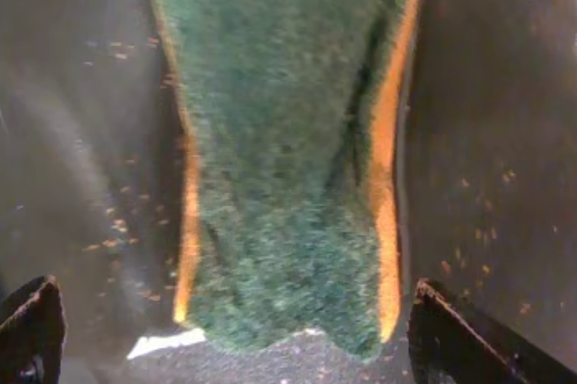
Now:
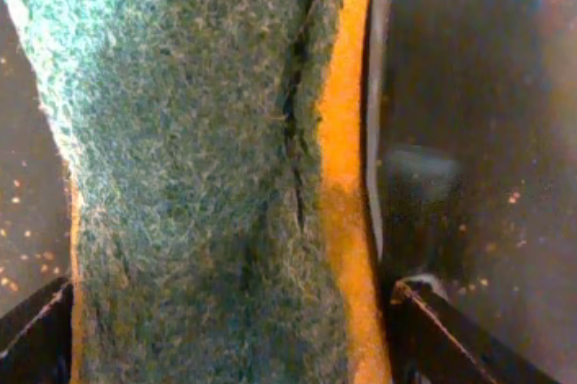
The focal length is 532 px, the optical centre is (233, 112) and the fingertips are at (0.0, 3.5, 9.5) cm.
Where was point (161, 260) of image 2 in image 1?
[266, 204]
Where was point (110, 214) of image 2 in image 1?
[230, 173]
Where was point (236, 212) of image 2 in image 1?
[317, 175]
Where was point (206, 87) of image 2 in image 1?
[306, 97]
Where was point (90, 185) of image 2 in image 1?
[215, 152]
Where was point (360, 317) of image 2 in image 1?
[388, 249]
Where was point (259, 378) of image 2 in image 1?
[318, 284]
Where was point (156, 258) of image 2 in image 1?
[263, 203]
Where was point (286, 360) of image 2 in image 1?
[339, 272]
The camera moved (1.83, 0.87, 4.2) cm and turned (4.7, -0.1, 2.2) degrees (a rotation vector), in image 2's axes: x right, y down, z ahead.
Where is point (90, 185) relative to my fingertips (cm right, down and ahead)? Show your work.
Same point in image 1: (215, 152)
Lens distortion: small
Without the rotation = (215, 152) rotated by (-4.7, 0.1, -2.2) degrees = (218, 197)
Disparity in x = 218 - 90 = 128 px
Pixels from centre = 218 - 233 = -15 px
Depth = (focal length × move right - pixels from centre × move ahead) / disparity = (532 × 1.83 - (-15) × 4.2) / 128 = (973.56 - (-63)) / 128 = 1036.56 / 128 = 8.1 cm
Right of the camera = (x - centre x) × depth / focal length = (90 - 233) × 8.1 / 532 = -2.2 cm
Down from the camera = (y - centre y) × depth / focal length = (185 - 112) × 8.1 / 532 = 1.1 cm
Offset = (right, down, depth) - fingertips = (-2.2, 1.1, 8.1) - (0.0, 3.5, 9.5) = (-2.2, -2.4, -1.4) cm
Would closing now pinch that exact spot? no
